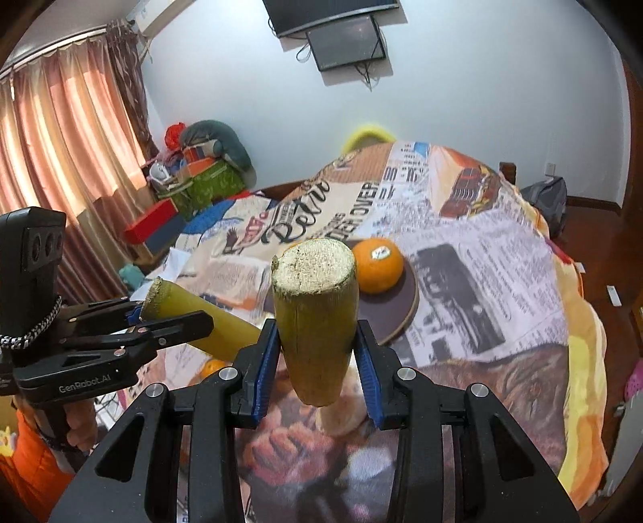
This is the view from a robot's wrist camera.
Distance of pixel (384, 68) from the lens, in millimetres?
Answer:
About 1023 millimetres from the camera.
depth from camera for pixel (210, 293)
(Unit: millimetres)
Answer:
Roughly 375 millimetres.
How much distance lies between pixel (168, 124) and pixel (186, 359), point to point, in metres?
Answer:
About 2.198 metres, straight-line.
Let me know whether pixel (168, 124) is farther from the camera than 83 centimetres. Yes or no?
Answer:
yes
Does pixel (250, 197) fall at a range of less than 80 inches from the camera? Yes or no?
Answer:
yes
